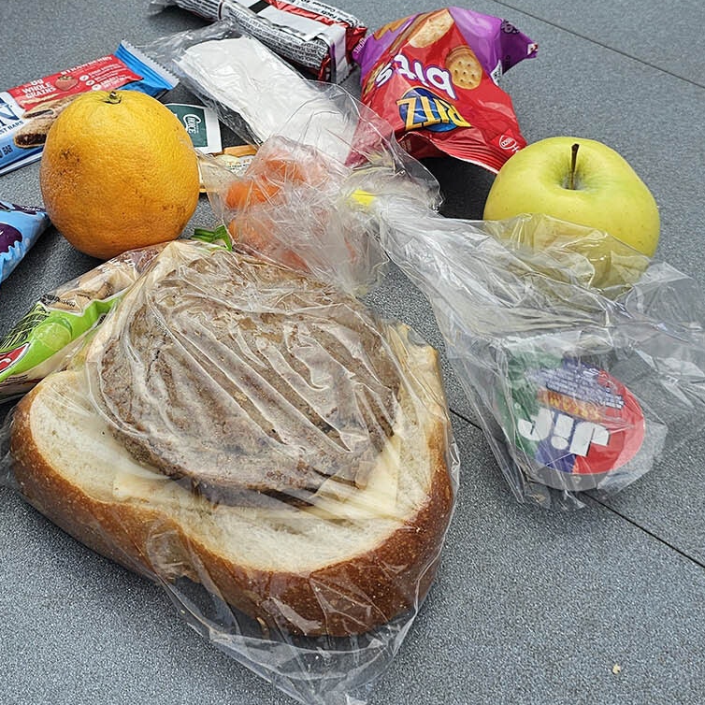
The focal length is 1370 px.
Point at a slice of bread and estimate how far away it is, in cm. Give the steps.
Pixel: (259, 535)
Edges: (14, 475), (445, 532)
Apparent size = sqrt((445 - 14)^2 + (532 - 475)^2) = 435 px
Physical size: about 15.4 cm
Depth = focal length * physical size / apparent size = 1370 * 15.4 / 435 = 48.5 cm
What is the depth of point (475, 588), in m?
0.51
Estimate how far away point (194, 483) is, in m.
0.49
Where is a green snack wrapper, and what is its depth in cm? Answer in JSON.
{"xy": [44, 338], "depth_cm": 53.2}
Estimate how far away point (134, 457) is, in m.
0.50
